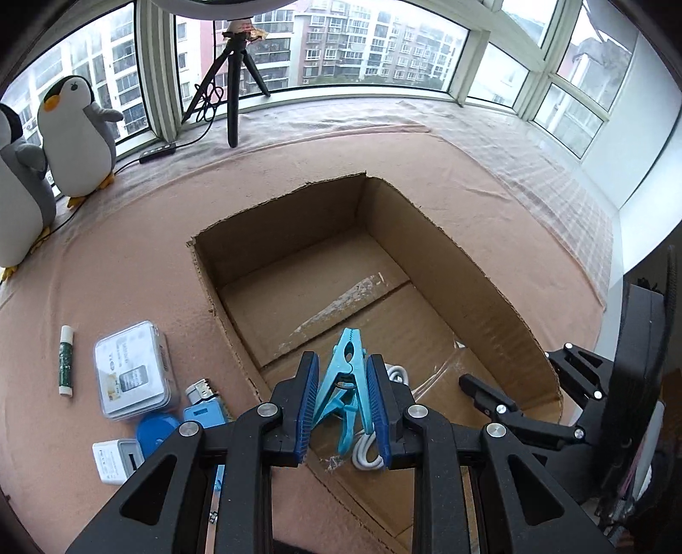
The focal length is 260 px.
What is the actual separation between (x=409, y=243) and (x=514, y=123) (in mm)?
1165

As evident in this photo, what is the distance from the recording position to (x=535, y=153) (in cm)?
62.0

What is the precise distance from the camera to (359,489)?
141 millimetres

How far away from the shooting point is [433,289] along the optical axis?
0.736 ft

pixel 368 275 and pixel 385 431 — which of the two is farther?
pixel 368 275

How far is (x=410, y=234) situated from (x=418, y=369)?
11.5 centimetres

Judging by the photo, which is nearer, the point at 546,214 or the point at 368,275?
the point at 368,275

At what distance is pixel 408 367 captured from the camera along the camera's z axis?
7.70 inches

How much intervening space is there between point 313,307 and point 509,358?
16.9 centimetres

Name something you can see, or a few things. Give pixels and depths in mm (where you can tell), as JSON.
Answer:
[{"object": "white charger", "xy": [114, 460]}, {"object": "blue phone stand", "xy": [204, 415], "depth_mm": 145}, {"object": "glue stick", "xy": [66, 360]}, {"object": "tripod", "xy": [232, 85], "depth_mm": 278}, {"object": "blue tape measure", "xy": [155, 428], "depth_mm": 133}, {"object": "open cardboard box", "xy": [455, 284], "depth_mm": 204}]

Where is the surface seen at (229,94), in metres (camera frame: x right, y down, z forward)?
(-0.171, -0.296, 0.287)

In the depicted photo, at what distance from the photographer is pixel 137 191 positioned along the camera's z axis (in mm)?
267

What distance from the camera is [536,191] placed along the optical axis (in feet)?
1.412

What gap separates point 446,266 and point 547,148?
113.9 centimetres

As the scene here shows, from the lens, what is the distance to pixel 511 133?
0.672 m

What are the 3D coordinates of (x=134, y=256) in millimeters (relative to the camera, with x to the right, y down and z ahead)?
(-223, -36, 214)

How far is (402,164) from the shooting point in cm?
35.8

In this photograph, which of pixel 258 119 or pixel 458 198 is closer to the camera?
pixel 458 198
